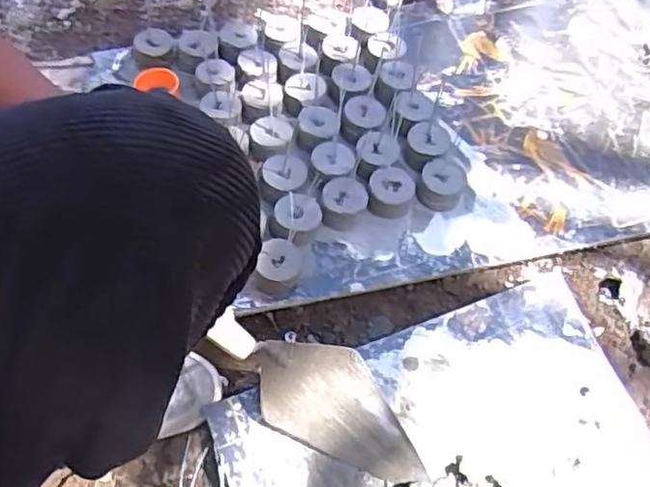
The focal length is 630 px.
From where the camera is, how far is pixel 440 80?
890mm

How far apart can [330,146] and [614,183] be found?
360mm

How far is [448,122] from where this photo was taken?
844 millimetres

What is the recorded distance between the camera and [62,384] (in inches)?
12.07

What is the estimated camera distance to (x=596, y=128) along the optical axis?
866mm

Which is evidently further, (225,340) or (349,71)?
(349,71)

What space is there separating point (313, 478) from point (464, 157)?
433 millimetres

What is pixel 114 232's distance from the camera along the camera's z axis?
0.27 metres

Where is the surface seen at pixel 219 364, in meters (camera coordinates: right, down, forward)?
(-0.119, 0.135, 0.686)

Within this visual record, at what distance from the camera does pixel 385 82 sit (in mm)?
842

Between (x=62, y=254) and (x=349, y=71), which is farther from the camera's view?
(x=349, y=71)

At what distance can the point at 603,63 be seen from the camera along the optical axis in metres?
0.93

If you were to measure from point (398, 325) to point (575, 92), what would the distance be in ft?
1.42

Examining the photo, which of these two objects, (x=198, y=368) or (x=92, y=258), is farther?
(x=198, y=368)

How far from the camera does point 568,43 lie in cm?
94.1

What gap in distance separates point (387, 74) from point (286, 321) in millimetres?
362

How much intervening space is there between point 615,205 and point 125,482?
0.65 metres

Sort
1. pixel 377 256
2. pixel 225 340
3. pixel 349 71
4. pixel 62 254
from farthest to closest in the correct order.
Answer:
pixel 349 71, pixel 377 256, pixel 225 340, pixel 62 254

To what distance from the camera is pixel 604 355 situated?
28.76 inches

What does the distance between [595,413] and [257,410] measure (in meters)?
0.36

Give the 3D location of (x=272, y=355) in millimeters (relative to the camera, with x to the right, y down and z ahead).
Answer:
(-52, 108, 600)

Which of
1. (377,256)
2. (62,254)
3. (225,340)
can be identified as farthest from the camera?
(377,256)

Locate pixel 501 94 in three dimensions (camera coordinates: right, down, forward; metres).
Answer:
(0.236, -0.201, 0.881)
